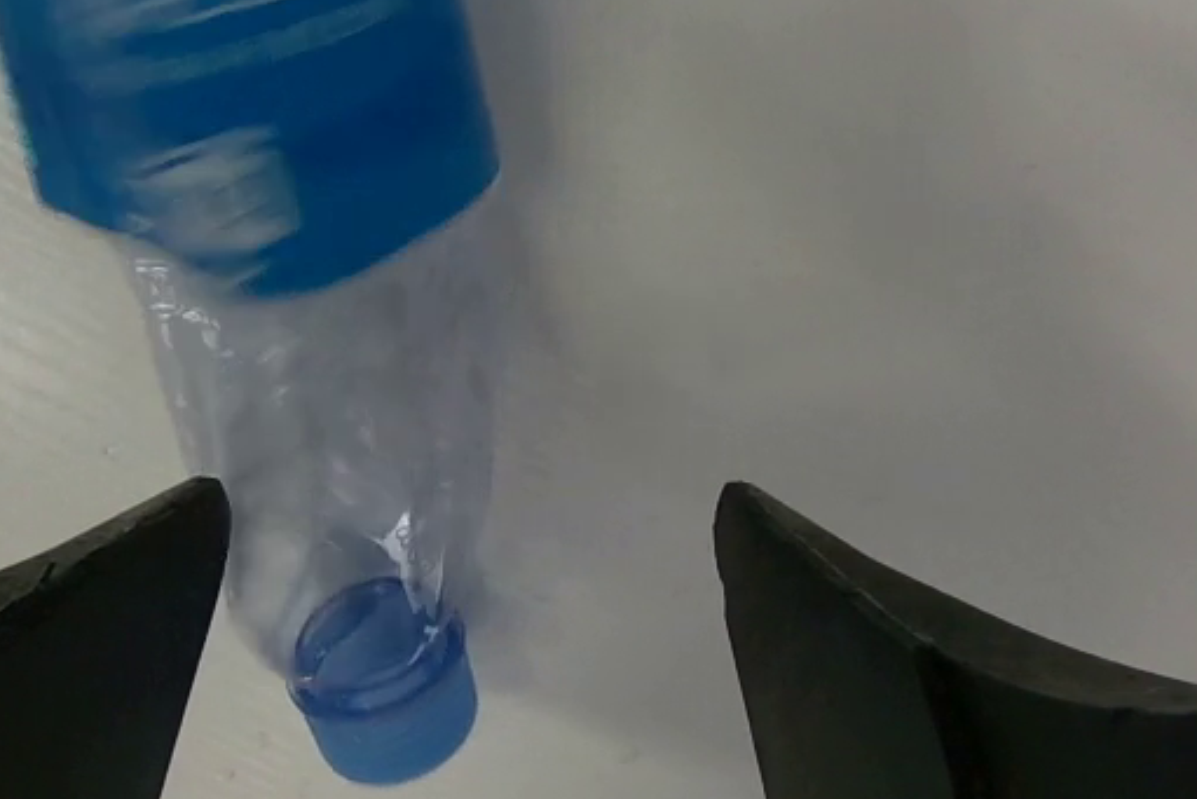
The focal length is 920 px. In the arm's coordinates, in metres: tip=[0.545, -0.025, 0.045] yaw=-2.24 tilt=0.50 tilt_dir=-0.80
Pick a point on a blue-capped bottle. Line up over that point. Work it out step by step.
Blue-capped bottle: pixel (230, 26)
Where the gripper would land: (463, 445)
Error right in the picture ≈ -0.026 m
Error up in the picture ≈ 0.071 m
Picture right, in the arm's axes = (cos(yaw), sin(yaw)) = (cos(-2.24), sin(-2.24)) = (-0.620, -0.784)
Picture up, in the arm's axes = (-sin(yaw), cos(yaw)) = (0.784, -0.620)
Move = error right * picture right + error up * picture up = -0.026 * (-0.620, -0.784) + 0.071 * (0.784, -0.620) = (0.072, -0.024) m
New position = tip + move = (0.545, -0.025) + (0.072, -0.024) = (0.617, -0.049) m
Distance to move = sqrt(0.072^2 + (-0.024)^2) = 0.076 m
Lined up already (within 0.02 m)? 0.076 >= 0.02, so no
